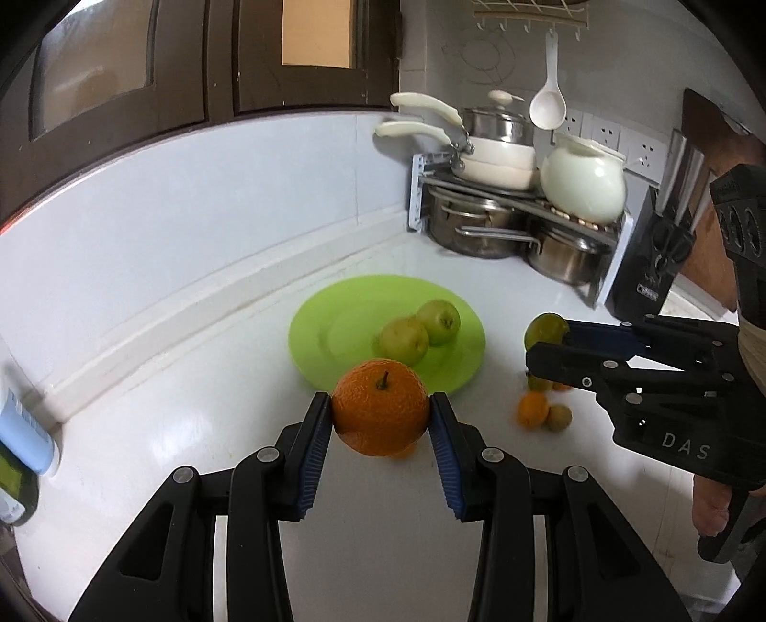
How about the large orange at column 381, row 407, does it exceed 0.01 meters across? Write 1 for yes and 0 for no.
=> 1
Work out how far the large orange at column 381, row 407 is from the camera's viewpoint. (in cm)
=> Roughly 10.2 centimeters.
